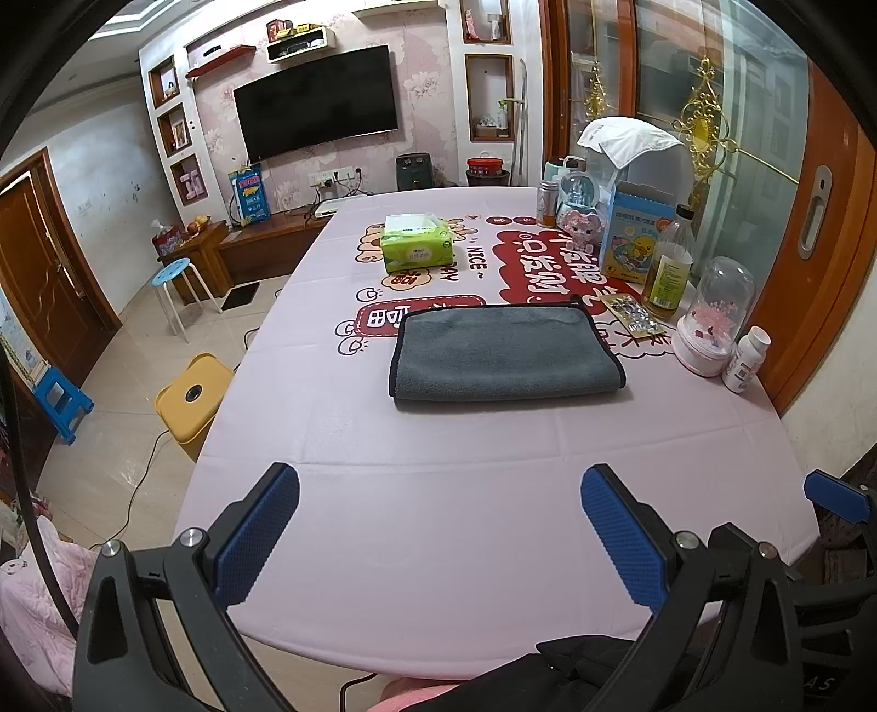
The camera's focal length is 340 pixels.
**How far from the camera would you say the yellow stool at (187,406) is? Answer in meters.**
0.849 meters.

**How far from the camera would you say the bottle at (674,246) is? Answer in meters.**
0.413 meters.

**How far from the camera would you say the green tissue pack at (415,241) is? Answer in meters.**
0.600 meters.

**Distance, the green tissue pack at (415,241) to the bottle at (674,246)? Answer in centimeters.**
46.0 centimeters.

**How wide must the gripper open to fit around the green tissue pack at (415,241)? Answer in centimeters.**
13.5 centimeters.

